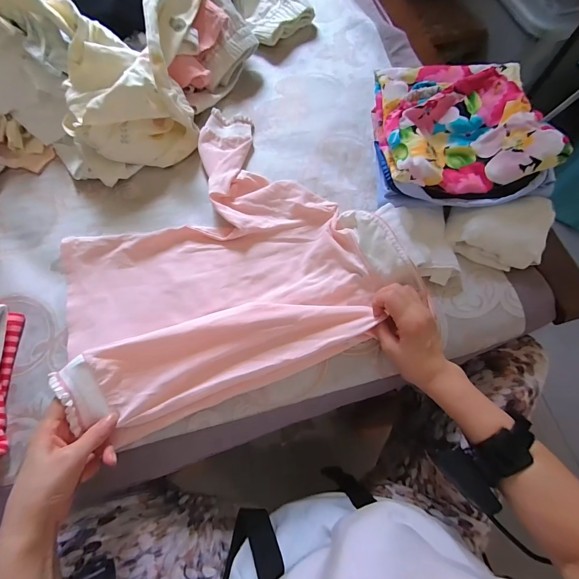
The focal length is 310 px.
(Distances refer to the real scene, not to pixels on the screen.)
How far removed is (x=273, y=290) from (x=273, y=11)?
1.820 ft

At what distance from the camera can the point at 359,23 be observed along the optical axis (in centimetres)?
61.3

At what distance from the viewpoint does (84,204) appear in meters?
0.488

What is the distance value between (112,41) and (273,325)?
1.566ft

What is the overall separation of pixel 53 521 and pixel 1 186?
1.588ft

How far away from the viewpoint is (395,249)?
1.316 ft

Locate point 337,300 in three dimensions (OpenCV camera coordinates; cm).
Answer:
(6.5, 1.4, 42.1)

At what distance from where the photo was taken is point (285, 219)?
1.550ft

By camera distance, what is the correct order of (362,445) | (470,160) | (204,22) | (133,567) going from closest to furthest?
(133,567), (470,160), (204,22), (362,445)

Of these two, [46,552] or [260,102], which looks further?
[260,102]

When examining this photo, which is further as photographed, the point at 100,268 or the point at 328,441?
the point at 328,441

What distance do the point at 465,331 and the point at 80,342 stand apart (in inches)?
19.91

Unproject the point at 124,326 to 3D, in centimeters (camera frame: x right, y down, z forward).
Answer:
(-21.5, 4.8, 40.9)

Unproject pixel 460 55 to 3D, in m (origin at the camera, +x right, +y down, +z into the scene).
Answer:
(0.567, -0.775, 1.026)

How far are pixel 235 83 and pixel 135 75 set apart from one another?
0.190 metres

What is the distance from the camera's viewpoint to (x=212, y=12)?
1.656ft

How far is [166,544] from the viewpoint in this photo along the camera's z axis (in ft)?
1.302

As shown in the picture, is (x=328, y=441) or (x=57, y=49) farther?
(x=328, y=441)

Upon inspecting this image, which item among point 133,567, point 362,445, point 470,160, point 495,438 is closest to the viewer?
point 495,438

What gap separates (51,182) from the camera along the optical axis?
49.3cm

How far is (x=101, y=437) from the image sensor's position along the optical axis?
34.1cm

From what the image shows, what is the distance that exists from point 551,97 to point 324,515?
1.333m

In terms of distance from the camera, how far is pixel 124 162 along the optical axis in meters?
0.484
